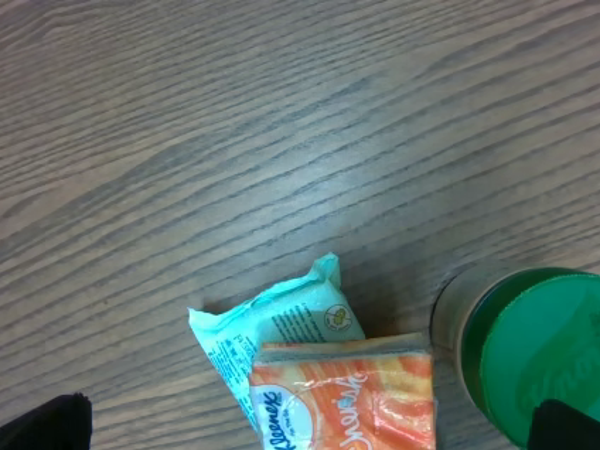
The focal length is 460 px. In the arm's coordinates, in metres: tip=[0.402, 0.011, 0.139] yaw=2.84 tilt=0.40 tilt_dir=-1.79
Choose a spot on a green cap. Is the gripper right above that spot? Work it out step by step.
Green cap: at (579, 345)
Spot straight below the gripper: (322, 324)
Offset right in the image ≈ 0.086 m
Offset up in the image ≈ 0.004 m
Image right, in the arm's axes = (cos(yaw), sin(yaw)) = (cos(2.84), sin(2.84)) = (-0.955, 0.297)
Image up, in the arm's axes = (-sin(yaw), cos(yaw)) = (-0.297, -0.955)
Move = offset right × image right + offset up × image up = 0.086 × (-0.955, 0.297) + 0.004 × (-0.297, -0.955) = (-0.083, 0.022) m
New position = tip + move = (0.402, 0.011) + (-0.083, 0.022) = (0.319, 0.033) m
Distance to move = √((-0.083)² + 0.022²) = 0.086 m
Lined up (within 0.02 m)? 0.086 ≥ 0.02, so no
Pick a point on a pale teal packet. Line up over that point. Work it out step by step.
Pale teal packet: at (299, 312)
Spot straight below the gripper: (322, 324)
Offset right in the image ≈ -0.010 m
Offset up in the image ≈ 0.005 m
Image right, in the arm's axes = (cos(yaw), sin(yaw)) = (cos(2.84), sin(2.84)) = (-0.955, 0.297)
Image up, in the arm's axes = (-sin(yaw), cos(yaw)) = (-0.297, -0.955)
Move = offset right × image right + offset up × image up = -0.010 × (-0.955, 0.297) + 0.005 × (-0.297, -0.955) = (0.008, -0.008) m
New position = tip + move = (0.402, 0.011) + (0.008, -0.008) = (0.410, 0.003) m
Distance to move = √(0.008² + (-0.008)²) = 0.011 m
Lined up to begin with (within 0.02 m)? 0.011 < 0.02, so yes
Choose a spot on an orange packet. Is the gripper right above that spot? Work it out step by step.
Orange packet: at (340, 394)
Spot straight below the gripper: (322, 324)
Offset right in the image ≈ 0.007 m
Offset up in the image ≈ -0.021 m
Image right, in the arm's axes = (cos(yaw), sin(yaw)) = (cos(2.84), sin(2.84)) = (-0.955, 0.297)
Image up, in the arm's axes = (-sin(yaw), cos(yaw)) = (-0.297, -0.955)
Move = offset right × image right + offset up × image up = 0.007 × (-0.955, 0.297) + (-0.021) × (-0.297, -0.955) = (0.000, 0.022) m
New position = tip + move = (0.402, 0.011) + (0.000, 0.022) = (0.402, 0.033) m
Distance to move = √(0.000² + 0.022²) = 0.022 m
Lined up (within 0.02 m)? 0.022 ≥ 0.02, so no
